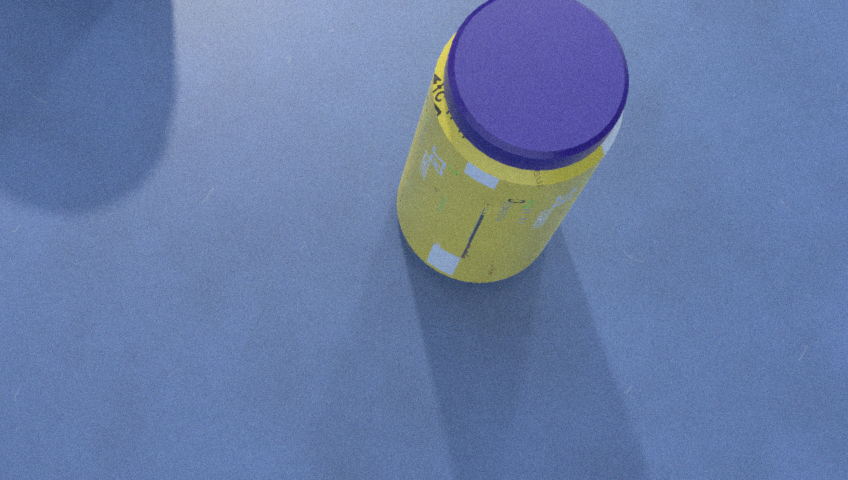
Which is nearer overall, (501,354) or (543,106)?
(543,106)

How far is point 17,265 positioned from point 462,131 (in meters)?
0.211

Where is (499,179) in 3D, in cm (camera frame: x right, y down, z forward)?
(2.6, -2.1, 51.5)

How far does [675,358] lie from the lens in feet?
2.083

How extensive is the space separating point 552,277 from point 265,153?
5.21 inches

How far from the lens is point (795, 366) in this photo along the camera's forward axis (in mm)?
640

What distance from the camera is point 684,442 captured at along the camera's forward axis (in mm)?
624

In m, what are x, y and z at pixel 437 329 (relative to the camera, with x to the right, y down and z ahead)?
(0.006, 0.037, 0.626)

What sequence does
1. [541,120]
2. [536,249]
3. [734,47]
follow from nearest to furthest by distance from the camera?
[541,120]
[536,249]
[734,47]

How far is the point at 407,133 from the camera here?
65.1 cm

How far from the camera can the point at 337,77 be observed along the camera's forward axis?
0.655 metres

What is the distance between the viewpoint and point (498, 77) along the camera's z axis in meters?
0.504

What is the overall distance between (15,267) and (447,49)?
20.9 cm

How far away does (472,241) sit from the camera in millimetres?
579

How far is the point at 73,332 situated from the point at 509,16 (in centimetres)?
22.5

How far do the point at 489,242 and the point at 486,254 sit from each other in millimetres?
15

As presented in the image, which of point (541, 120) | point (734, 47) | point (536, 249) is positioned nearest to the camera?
point (541, 120)

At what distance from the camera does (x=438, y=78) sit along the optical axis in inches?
20.53

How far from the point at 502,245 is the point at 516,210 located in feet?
0.137

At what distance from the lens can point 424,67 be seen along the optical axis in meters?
0.662

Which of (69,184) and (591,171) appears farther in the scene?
(69,184)

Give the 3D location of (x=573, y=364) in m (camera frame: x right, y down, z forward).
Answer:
(0.062, 0.052, 0.629)
